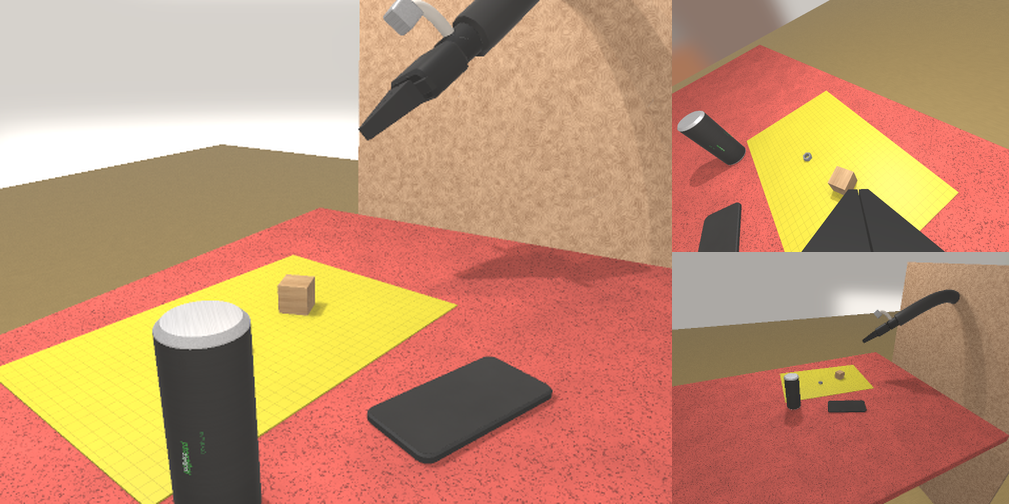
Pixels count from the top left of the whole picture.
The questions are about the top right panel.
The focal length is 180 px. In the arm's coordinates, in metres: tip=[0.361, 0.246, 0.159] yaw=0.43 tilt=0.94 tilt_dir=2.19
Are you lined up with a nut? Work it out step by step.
Nut: pixel (807, 155)
Spot straight below the gripper: (883, 246)
Offset right in the picture ≈ -0.129 m
Offset up in the picture ≈ 0.166 m
Picture right, in the arm's axes = (cos(yaw), sin(yaw)) = (cos(0.43), sin(0.43)) = (0.909, 0.417)
Picture up, in the arm's axes = (-sin(yaw), cos(yaw)) = (-0.417, 0.909)
Move = offset right × picture right + offset up × picture up = -0.129 × (0.909, 0.417) + 0.166 × (-0.417, 0.909) = (-0.186, 0.097) m
New position = tip + move = (0.361, 0.246) + (-0.186, 0.097) = (0.175, 0.343) m
Length of the move = √((-0.186)² + 0.097²) = 0.210 m
Lined up (within 0.02 m)? 0.210 ≥ 0.02, so no
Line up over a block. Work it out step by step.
Block: pixel (842, 180)
Spot straight below the gripper: (883, 246)
Offset right in the picture ≈ -0.047 m
Offset up in the picture ≈ 0.085 m
Picture right, in the arm's axes = (cos(yaw), sin(yaw)) = (cos(0.43), sin(0.43)) = (0.909, 0.417)
Picture up, in the arm's axes = (-sin(yaw), cos(yaw)) = (-0.417, 0.909)
Move = offset right × picture right + offset up × picture up = -0.047 × (0.909, 0.417) + 0.085 × (-0.417, 0.909) = (-0.078, 0.058) m
New position = tip + move = (0.361, 0.246) + (-0.078, 0.058) = (0.283, 0.304) m
Length of the move = √((-0.078)² + 0.058²) = 0.097 m
Lined up before moving (within 0.02 m)? 0.097 ≥ 0.02, so no
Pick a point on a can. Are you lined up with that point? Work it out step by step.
Can: pixel (711, 137)
Spot straight below the gripper: (883, 246)
Offset right in the picture ≈ -0.299 m
Offset up in the picture ≈ 0.185 m
Picture right, in the arm's axes = (cos(yaw), sin(yaw)) = (cos(0.43), sin(0.43)) = (0.909, 0.417)
Picture up, in the arm's axes = (-sin(yaw), cos(yaw)) = (-0.417, 0.909)
Move = offset right × picture right + offset up × picture up = -0.299 × (0.909, 0.417) + 0.185 × (-0.417, 0.909) = (-0.349, 0.043) m
New position = tip + move = (0.361, 0.246) + (-0.349, 0.043) = (0.012, 0.289) m
Length of the move = √((-0.349)² + 0.043²) = 0.352 m
Lined up (within 0.02 m)? 0.352 ≥ 0.02, so no
